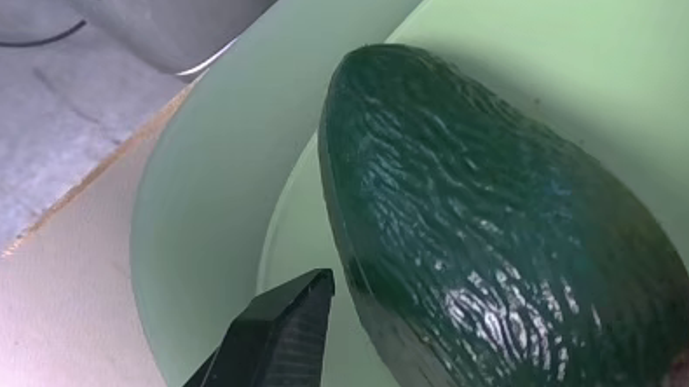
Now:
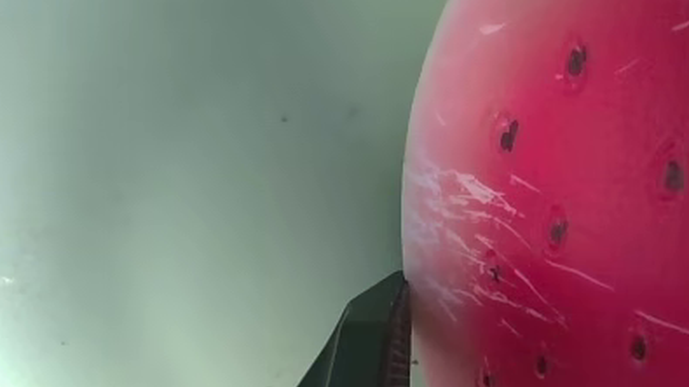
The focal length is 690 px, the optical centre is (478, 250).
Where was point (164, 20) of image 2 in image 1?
hidden
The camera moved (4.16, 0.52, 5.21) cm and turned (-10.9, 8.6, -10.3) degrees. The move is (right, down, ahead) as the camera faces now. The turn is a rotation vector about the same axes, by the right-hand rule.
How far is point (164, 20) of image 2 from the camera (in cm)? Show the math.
Same point in image 1: hidden, so can't triangulate
Depth ≈ 11.3 cm
